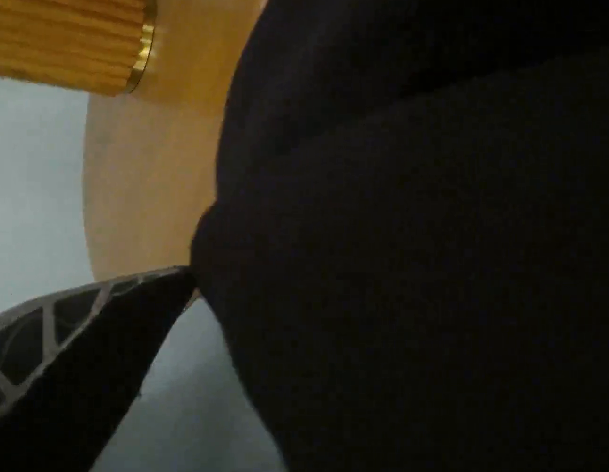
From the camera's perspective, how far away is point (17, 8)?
336 millimetres

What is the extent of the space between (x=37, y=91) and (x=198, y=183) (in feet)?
1.812

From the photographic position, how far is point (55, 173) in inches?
28.31

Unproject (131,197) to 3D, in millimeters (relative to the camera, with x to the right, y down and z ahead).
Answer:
(-165, -34, 438)

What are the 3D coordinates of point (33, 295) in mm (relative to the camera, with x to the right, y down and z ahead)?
(-413, 97, 702)

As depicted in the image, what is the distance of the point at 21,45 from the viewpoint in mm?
353

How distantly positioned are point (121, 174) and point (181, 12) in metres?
0.184

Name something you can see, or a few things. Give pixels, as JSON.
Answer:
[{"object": "jacket", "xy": [589, 148]}]

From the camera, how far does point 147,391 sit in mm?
805

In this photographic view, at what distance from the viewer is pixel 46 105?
0.706 meters

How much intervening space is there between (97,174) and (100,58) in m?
0.193

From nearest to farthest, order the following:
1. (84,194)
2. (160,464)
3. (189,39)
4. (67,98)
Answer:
(189,39), (84,194), (67,98), (160,464)

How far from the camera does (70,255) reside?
0.736m

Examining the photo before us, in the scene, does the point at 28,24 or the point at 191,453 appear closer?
the point at 28,24

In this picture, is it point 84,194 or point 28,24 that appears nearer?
point 28,24

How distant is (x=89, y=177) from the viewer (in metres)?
0.582

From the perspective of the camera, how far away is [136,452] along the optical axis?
789mm

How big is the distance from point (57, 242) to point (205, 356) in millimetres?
326
